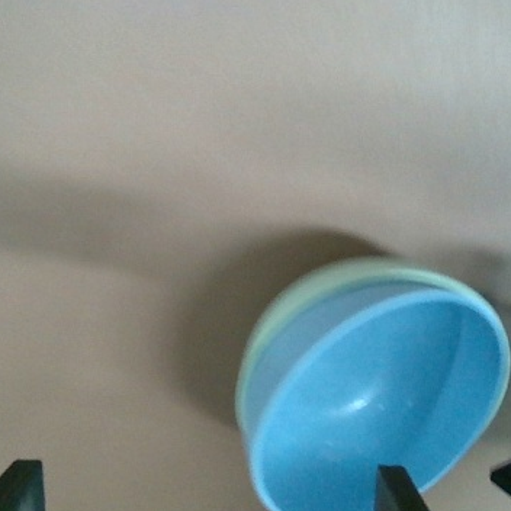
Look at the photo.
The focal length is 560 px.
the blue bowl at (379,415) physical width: 132 mm
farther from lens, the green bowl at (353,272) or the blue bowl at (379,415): the blue bowl
